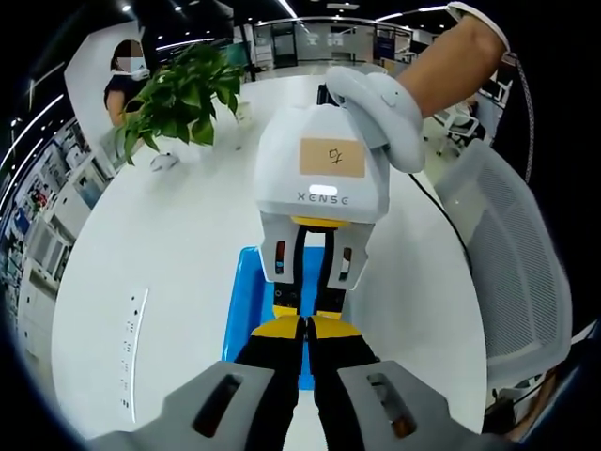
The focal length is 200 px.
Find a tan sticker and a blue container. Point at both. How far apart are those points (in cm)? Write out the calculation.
Tan sticker: at (324, 157), depth: about 7.6 cm
Blue container: at (251, 305), depth: about 24.6 cm
Offset across the image: about 15.7 cm
Depth offset = 24.6 - 7.6 = 17.0 cm
Total distance = sqrt(offset across the image^2 + depth offset^2) = sqrt(15.7^2 + 17.0^2) = 23.1 cm
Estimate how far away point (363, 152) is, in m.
0.07
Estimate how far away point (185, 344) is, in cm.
21.4
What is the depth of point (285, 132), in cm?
8.1
